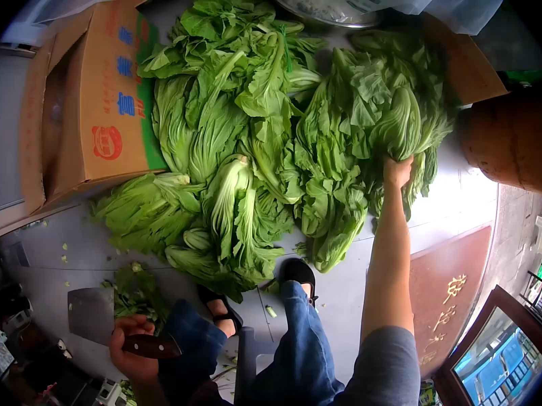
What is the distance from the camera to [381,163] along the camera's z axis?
0.482 metres

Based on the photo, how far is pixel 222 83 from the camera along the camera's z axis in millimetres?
361

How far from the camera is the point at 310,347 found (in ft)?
0.986

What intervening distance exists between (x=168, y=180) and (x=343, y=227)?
0.412 m

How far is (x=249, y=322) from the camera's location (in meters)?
0.666

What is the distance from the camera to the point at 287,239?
580 mm

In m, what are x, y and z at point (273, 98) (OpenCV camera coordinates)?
(0.006, -0.221, 0.401)

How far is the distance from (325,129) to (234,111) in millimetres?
210

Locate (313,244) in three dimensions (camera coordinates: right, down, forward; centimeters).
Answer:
(12.0, 11.8, 57.5)

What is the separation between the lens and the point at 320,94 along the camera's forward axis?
429 millimetres

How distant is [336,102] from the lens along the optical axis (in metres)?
0.423

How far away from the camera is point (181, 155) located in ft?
1.499

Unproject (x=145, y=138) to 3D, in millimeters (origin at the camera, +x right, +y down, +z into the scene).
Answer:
(-291, -153, 404)

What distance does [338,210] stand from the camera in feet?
1.488

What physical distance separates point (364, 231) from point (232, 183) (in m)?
0.405
